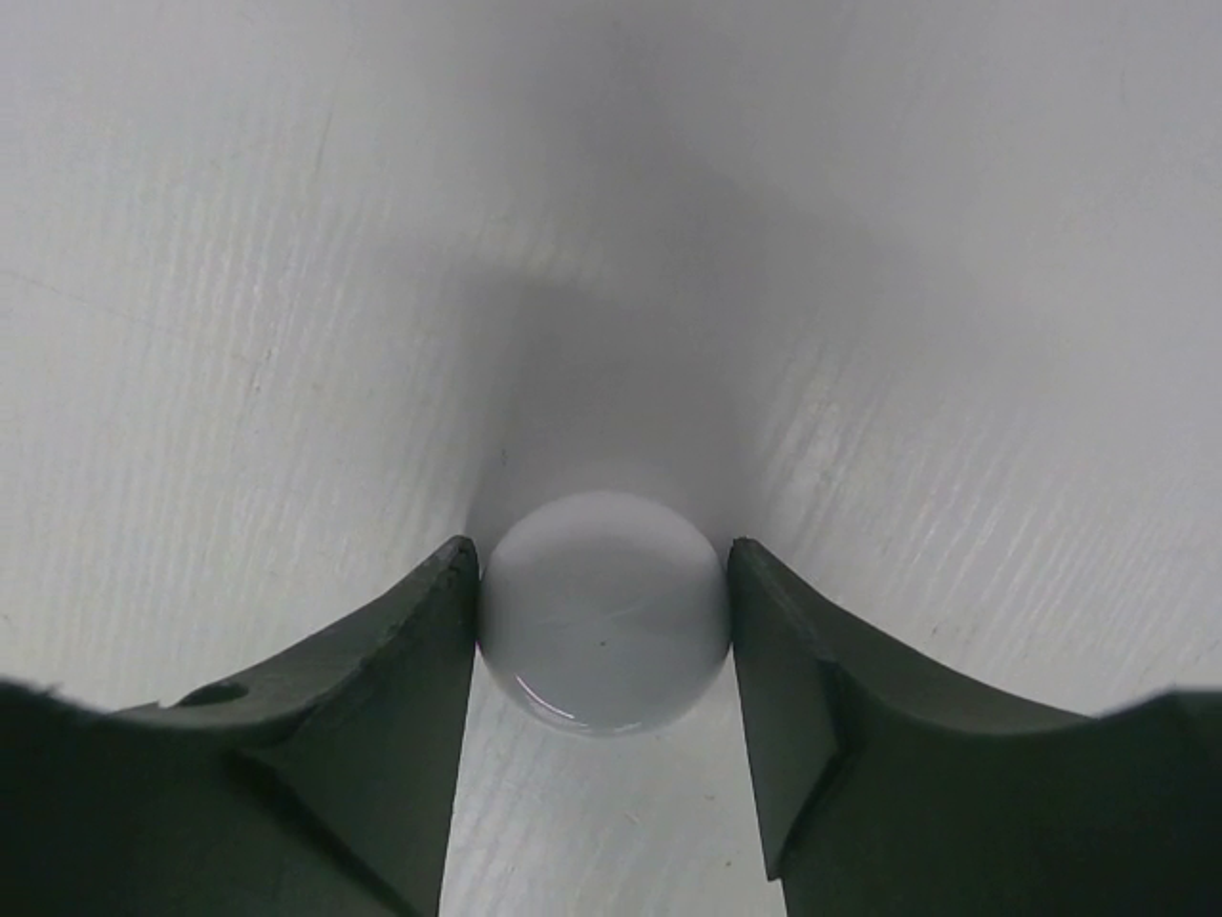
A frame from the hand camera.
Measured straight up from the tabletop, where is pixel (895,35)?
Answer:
0.0 in
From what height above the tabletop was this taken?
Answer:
5.5 in
